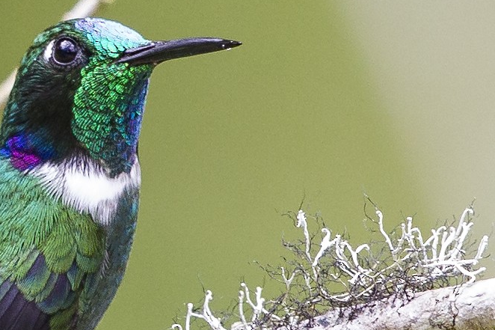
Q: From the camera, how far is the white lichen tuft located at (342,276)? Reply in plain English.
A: Close to 22.6 cm.
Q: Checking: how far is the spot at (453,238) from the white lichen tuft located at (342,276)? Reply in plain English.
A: Straight line: 1.5 cm.
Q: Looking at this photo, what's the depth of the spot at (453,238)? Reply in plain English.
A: Approximately 22.2 cm.
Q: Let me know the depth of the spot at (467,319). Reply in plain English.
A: Roughly 21.3 cm from the viewpoint.
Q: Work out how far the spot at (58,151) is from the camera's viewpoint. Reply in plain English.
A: I'd estimate 26.6 cm.
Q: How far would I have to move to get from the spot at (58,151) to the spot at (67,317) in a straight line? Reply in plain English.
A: Around 2.8 cm.
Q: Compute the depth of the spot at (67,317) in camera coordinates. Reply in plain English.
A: It's 25.6 cm away.
